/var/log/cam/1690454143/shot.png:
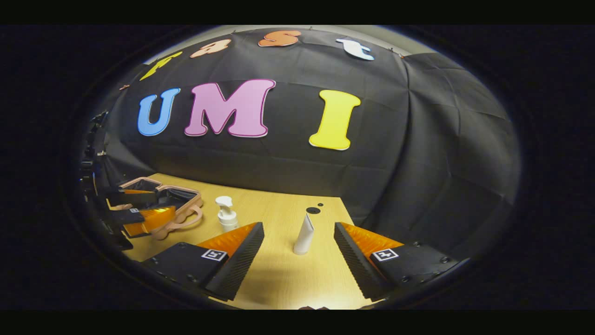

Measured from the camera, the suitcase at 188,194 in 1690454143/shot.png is 16.0 in away.
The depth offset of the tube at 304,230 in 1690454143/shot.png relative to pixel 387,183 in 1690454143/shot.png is -13.2 in.
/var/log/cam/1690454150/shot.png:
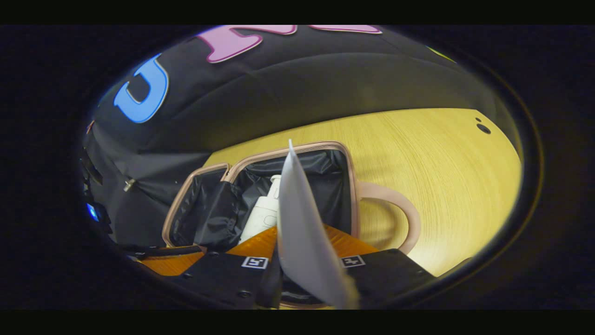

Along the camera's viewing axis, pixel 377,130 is 10.1 in out.
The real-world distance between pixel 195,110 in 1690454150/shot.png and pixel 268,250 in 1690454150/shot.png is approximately 18.1 in.
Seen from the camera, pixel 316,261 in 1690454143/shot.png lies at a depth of 11.3 in.
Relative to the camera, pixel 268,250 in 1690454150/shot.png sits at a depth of 3.5 in.
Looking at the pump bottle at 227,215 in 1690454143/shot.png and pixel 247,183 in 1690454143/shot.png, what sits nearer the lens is the pump bottle at 227,215 in 1690454143/shot.png.
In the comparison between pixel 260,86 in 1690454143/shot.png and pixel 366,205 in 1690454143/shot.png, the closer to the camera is pixel 260,86 in 1690454143/shot.png.
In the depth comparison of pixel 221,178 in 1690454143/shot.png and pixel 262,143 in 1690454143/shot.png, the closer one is pixel 262,143 in 1690454143/shot.png.
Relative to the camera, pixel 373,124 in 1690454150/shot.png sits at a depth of 10.8 in.
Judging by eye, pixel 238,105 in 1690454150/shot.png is 11.4 in from the camera.
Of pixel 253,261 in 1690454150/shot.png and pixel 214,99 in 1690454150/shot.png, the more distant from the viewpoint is pixel 214,99 in 1690454150/shot.png.
